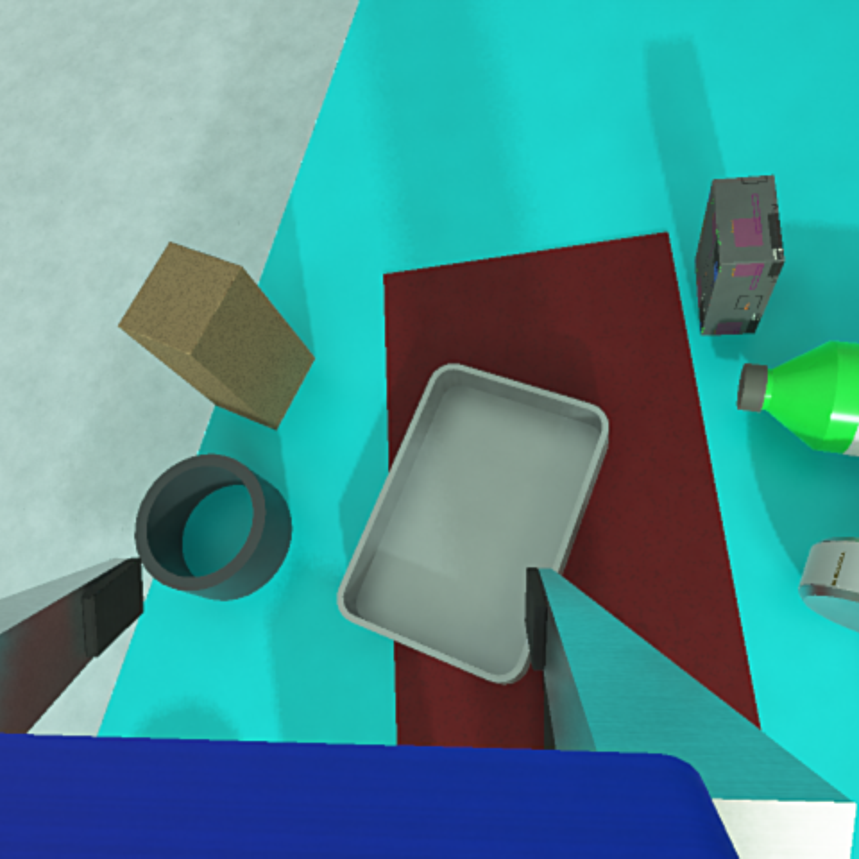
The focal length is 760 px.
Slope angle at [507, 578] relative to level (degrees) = 0
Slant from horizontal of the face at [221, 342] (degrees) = 90
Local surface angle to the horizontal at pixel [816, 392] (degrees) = 40
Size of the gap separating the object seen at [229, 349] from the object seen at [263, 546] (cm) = 3.7
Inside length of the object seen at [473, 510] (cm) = 17.8
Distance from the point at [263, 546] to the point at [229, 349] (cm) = 13.1
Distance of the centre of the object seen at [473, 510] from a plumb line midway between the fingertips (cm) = 10.0
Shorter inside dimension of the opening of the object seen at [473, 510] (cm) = 11.9
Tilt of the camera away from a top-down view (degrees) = 23
